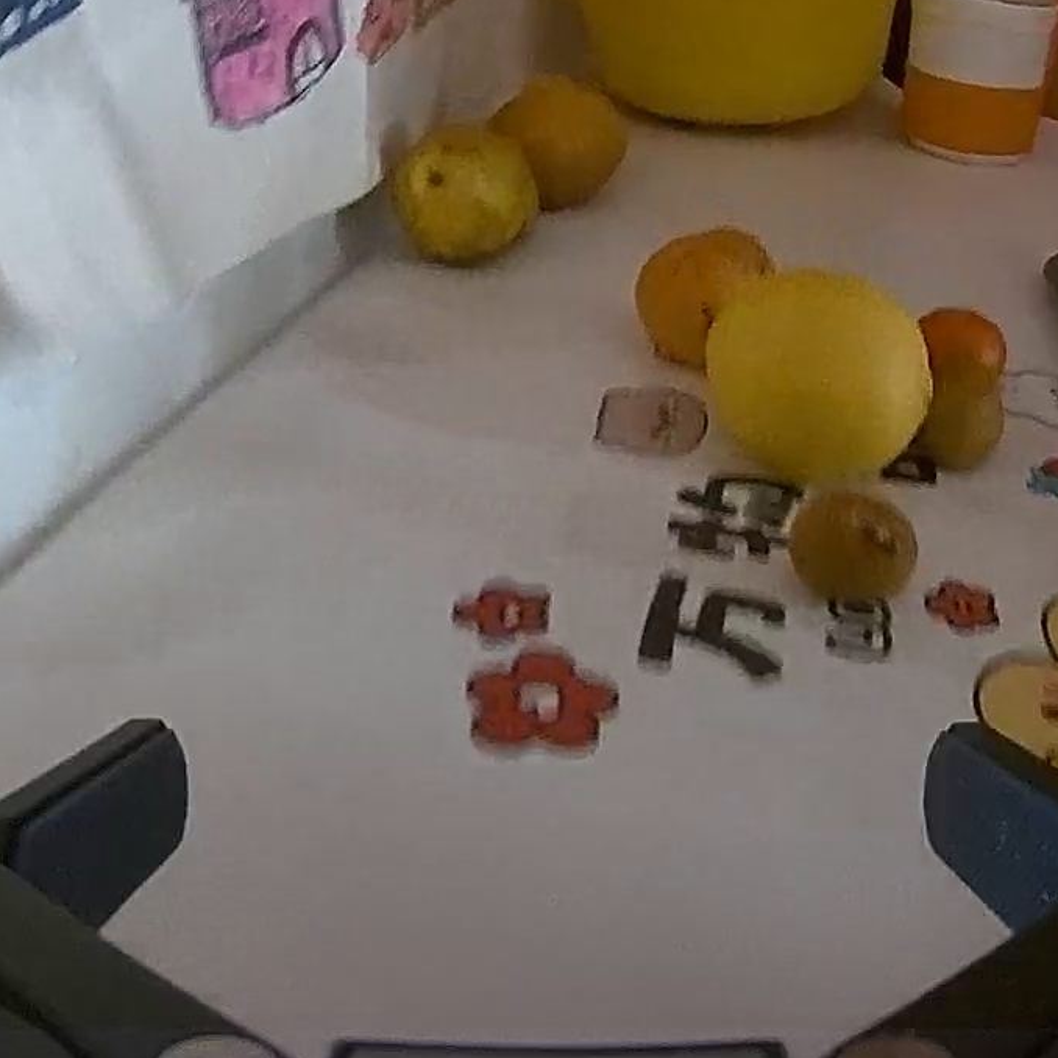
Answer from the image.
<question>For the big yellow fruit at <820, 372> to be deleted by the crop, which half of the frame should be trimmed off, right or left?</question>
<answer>right</answer>
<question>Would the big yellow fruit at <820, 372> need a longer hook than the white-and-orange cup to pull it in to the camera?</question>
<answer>no</answer>
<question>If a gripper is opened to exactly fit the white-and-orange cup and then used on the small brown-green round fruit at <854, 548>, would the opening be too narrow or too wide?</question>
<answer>too wide</answer>
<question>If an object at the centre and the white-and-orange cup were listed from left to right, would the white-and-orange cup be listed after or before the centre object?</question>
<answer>after</answer>
